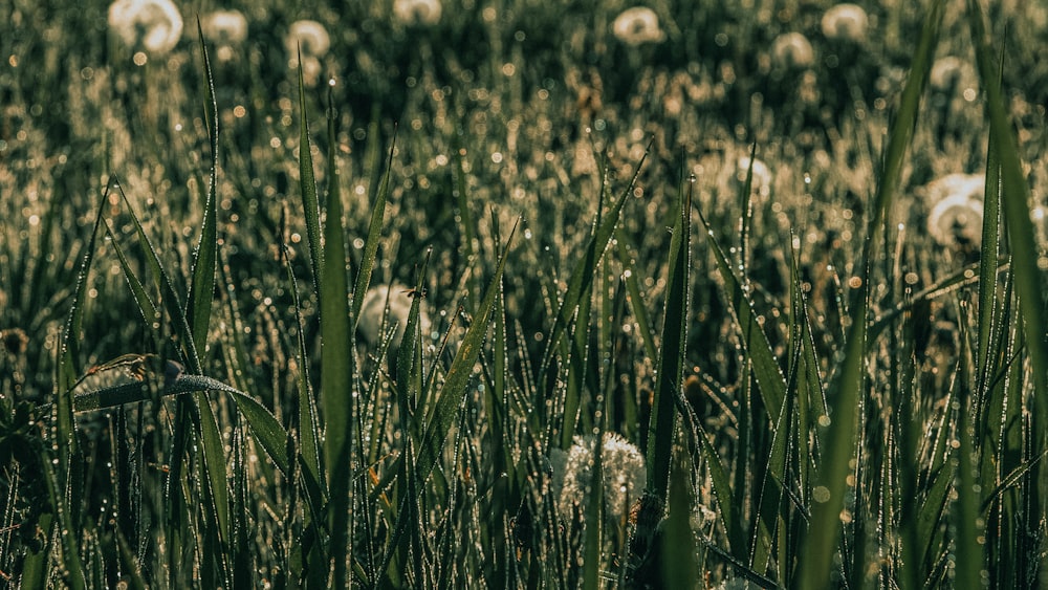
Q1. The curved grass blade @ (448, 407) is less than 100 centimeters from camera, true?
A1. yes

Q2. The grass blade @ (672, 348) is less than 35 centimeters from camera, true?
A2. no

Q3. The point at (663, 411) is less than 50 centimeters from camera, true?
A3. no

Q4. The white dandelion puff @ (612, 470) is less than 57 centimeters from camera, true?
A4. no

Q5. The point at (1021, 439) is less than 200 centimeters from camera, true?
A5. yes

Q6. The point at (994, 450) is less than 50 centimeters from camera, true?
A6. no

